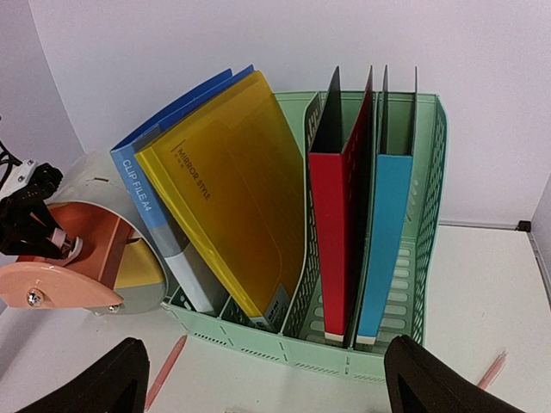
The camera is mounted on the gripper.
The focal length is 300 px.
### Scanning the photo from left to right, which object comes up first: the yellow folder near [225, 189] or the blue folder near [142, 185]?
the blue folder

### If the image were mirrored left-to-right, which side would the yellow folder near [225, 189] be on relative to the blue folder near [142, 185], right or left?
left

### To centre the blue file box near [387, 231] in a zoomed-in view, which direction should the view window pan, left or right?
right

